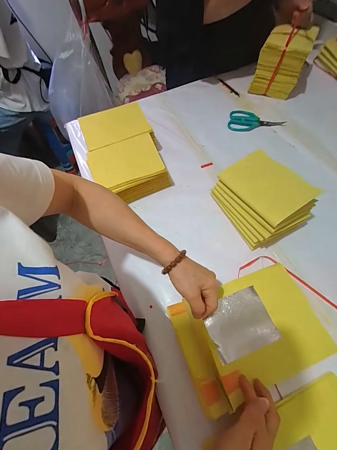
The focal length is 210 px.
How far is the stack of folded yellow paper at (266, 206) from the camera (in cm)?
42.9
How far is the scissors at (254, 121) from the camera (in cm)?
60.8
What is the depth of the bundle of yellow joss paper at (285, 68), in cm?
63.2
